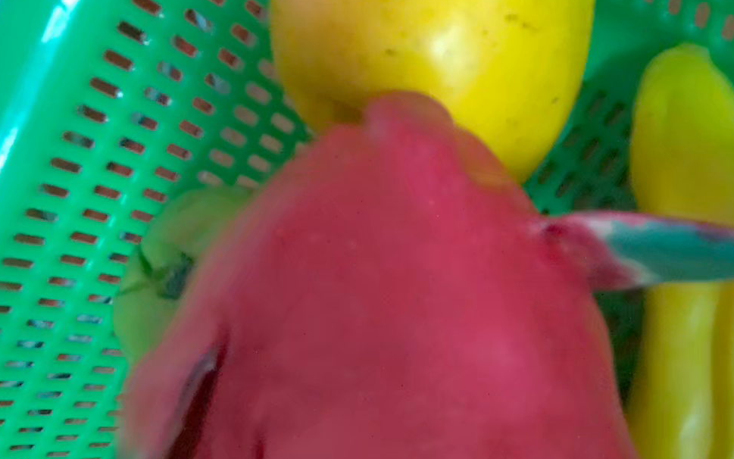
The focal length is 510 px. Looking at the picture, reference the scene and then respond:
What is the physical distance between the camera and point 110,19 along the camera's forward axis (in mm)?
131

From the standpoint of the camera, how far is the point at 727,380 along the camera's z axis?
0.092 metres

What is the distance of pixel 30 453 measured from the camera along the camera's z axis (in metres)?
0.182

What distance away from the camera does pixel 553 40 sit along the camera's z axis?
0.109 metres

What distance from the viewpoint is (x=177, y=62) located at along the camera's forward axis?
145mm

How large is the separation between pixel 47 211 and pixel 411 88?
0.106 meters

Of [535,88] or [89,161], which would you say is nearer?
[535,88]

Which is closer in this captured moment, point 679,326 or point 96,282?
point 679,326

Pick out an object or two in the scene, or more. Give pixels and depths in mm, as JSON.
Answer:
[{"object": "basket", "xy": [32, 320], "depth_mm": 158}]

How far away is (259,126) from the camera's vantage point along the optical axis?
167 millimetres

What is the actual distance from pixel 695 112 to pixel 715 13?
2.7 cm

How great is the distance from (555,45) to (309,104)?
5.7 cm

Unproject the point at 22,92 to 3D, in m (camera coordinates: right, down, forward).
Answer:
(-0.079, -0.029, 0.129)

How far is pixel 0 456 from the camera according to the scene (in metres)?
0.175

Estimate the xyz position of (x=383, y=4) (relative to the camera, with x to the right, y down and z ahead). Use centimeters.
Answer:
(0.4, -4.2, 10.6)

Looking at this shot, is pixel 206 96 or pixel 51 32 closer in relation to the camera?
pixel 51 32

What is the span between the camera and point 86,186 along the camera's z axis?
14.8 centimetres

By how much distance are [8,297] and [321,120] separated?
0.101 metres
